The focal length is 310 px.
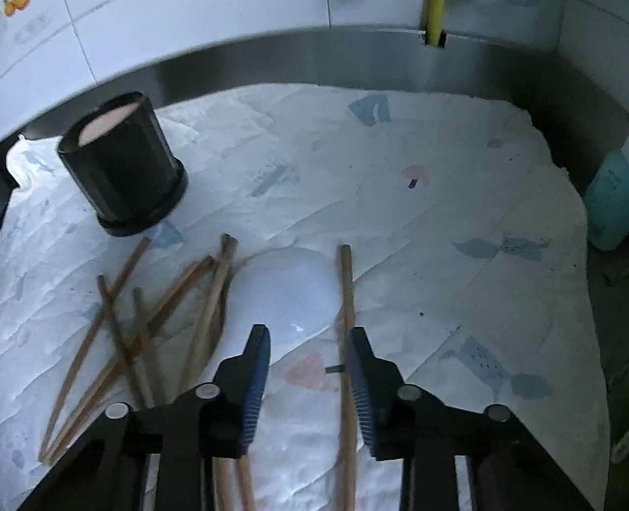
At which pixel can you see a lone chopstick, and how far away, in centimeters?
(346, 307), 20.1 centimeters

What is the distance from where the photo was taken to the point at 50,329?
0.671ft

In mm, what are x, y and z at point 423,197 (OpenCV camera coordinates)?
(97, -51, 255)

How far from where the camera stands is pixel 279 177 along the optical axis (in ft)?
0.942

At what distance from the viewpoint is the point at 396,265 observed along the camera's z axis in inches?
8.66

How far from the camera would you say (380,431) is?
0.227ft

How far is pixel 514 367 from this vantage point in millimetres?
162

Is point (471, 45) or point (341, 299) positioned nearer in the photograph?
point (341, 299)

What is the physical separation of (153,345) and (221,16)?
1.155 ft

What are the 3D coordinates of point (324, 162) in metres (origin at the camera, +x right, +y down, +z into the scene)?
(0.010, -0.093, 0.294)

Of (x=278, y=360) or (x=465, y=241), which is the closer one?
(x=278, y=360)

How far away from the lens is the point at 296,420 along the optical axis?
0.161 m

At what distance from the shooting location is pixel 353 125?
0.316 meters

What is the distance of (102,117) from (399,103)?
0.329 metres

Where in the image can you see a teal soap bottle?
(620,193)

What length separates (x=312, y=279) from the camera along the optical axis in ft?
0.721

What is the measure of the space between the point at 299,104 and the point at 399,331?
26.4 centimetres

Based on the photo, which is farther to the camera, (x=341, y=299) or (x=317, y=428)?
(x=341, y=299)

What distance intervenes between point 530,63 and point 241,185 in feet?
1.333
